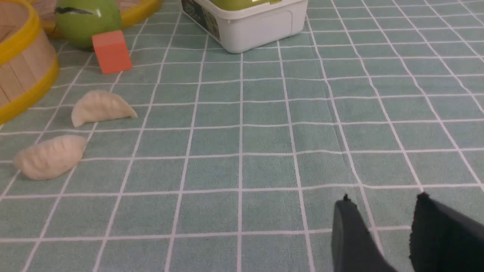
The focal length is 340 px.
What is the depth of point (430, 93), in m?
0.363
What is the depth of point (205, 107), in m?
0.359
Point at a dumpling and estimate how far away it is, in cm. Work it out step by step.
Pixel: (101, 107)
Opposite edges: (100, 90), (105, 120)
Apparent size = sqrt((105 - 100)**2 + (120 - 90)**2) = 30 px
Actual size ~ 3.0 cm
Distance from the camera = focal length * actual size / apparent size = 340 * 3.0 / 30 = 34.0 cm
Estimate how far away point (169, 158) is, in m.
0.305
